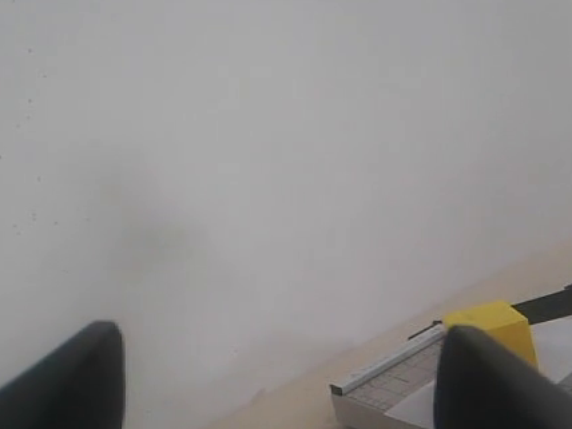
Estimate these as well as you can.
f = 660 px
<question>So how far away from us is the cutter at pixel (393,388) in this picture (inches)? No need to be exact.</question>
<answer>26 inches</answer>
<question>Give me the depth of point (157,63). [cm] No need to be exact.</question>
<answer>76 centimetres</answer>
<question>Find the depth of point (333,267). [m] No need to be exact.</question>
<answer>0.87 metres</answer>
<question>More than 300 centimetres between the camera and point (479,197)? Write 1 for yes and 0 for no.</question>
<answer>0</answer>
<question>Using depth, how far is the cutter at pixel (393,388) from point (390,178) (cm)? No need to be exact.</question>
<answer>35 centimetres</answer>
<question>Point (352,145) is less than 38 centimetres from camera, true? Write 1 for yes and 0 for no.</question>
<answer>0</answer>
